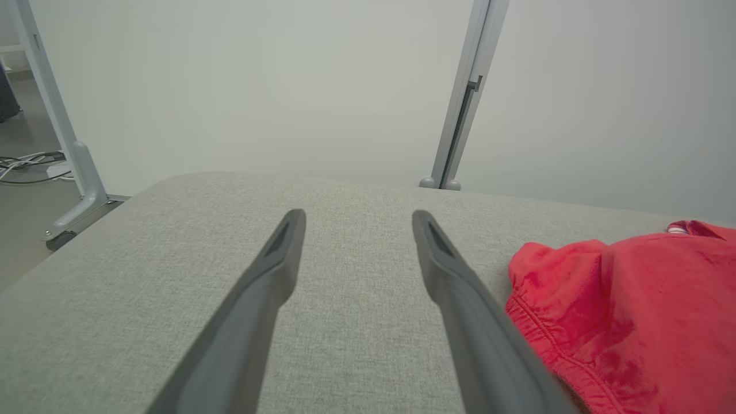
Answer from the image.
[INFO] depth excess of the surface at [80, 299] over the garment seen at [632, 298]: 5.4 cm
[INFO] depth excess of the surface at [443, 195] over the surface at [453, 319]: 36.6 cm
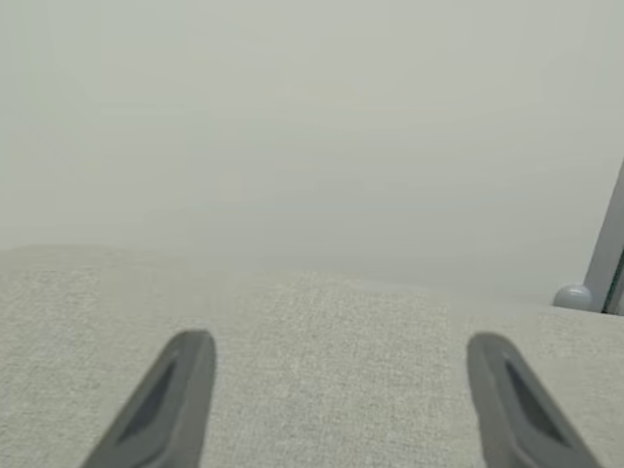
[INFO] depth excess of the surface at [93, 229] over the surface at [15, 303]: 44.8 cm
[INFO] depth excess of the surface at [19, 427] over the surface at [174, 459]: 21.1 cm
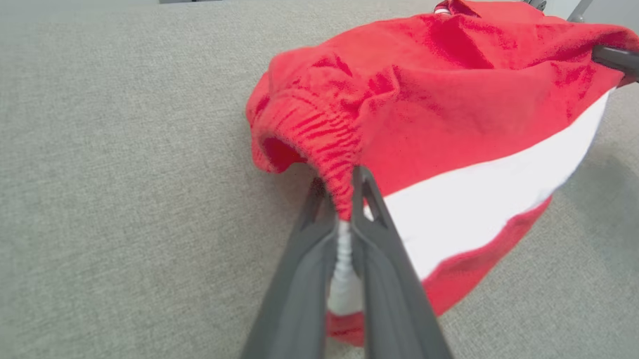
[INFO] depth excess of the surface at [474, 343] over the surface at [98, 341]: 3.0 cm
